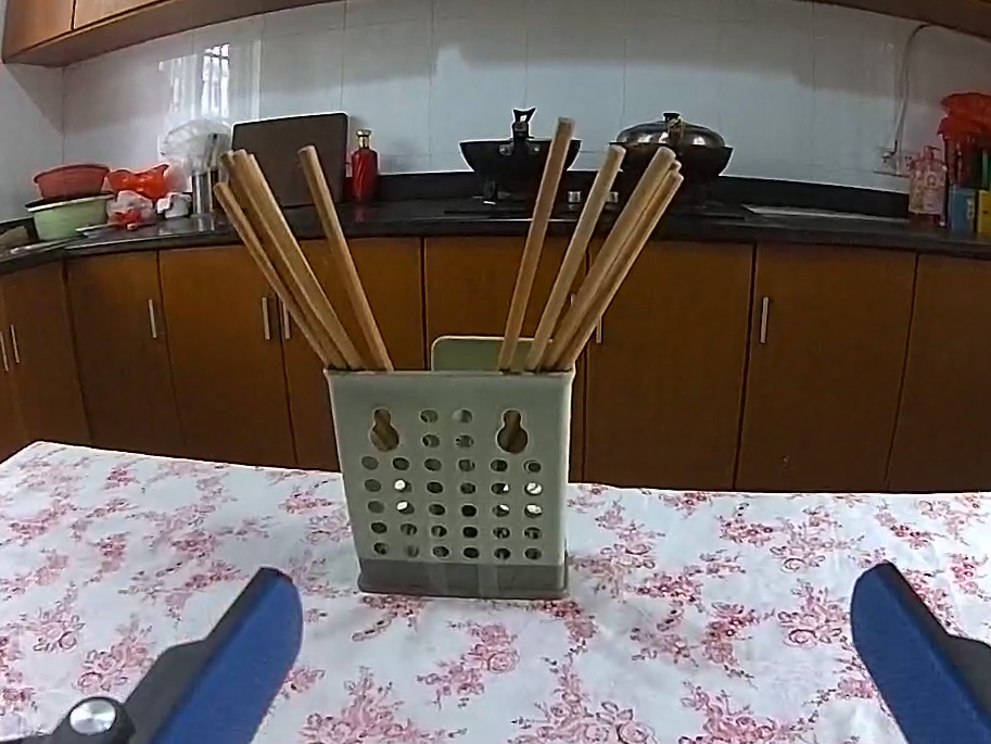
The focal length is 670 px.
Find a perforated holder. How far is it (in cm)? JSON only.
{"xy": [457, 453], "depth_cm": 35.2}
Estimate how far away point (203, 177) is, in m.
1.889
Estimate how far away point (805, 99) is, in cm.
185.5
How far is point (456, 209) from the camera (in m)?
1.620
